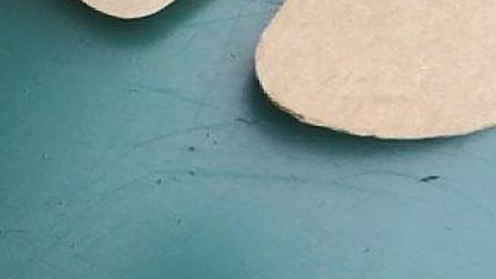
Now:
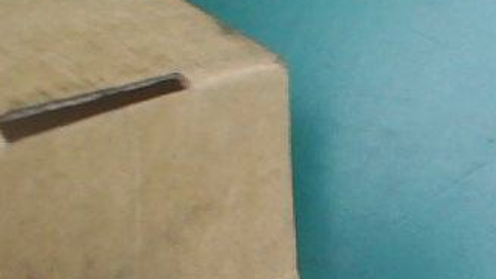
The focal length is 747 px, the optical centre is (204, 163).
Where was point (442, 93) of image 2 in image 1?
out of view
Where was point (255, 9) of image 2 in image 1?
out of view
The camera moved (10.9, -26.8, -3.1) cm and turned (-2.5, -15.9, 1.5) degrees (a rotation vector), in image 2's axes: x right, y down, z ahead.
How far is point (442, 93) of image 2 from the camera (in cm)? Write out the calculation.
In image 1: out of view, so can't triangulate
Depth by eye: about 25.6 cm
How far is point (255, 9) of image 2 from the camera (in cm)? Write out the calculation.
In image 1: out of view, so can't triangulate
Depth by eye: about 27.4 cm
